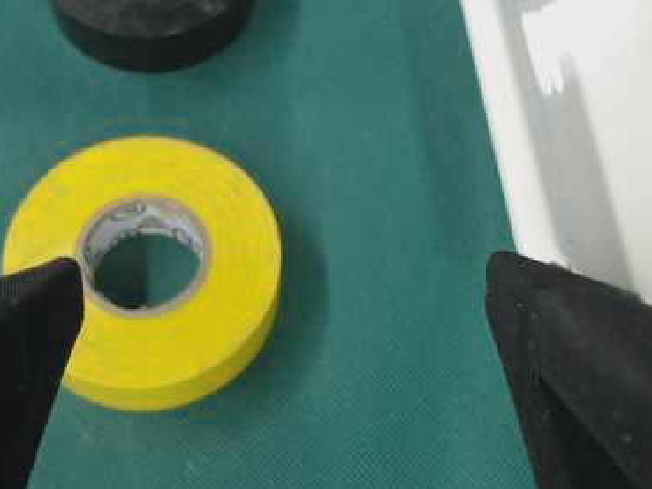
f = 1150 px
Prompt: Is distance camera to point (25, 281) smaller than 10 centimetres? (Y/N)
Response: N

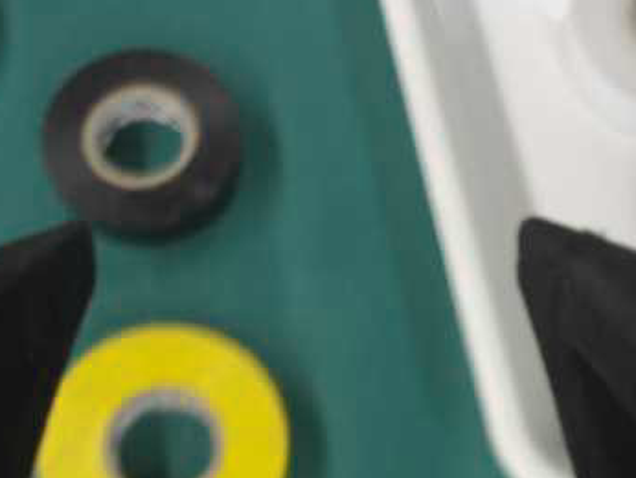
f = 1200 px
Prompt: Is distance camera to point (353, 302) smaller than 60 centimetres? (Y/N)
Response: Y

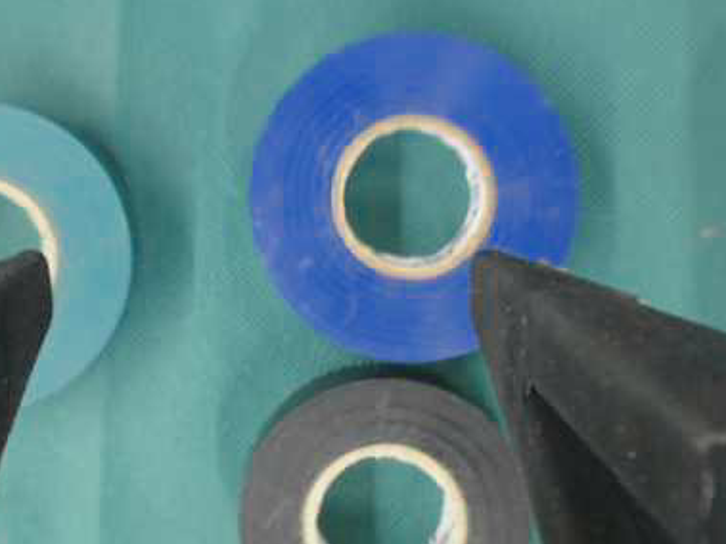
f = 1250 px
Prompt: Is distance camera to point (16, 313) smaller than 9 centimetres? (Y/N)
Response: N

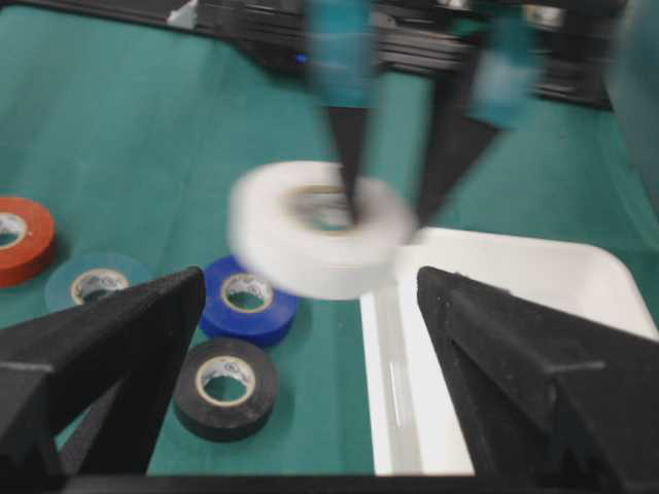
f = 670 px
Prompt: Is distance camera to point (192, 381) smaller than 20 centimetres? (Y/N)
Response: N

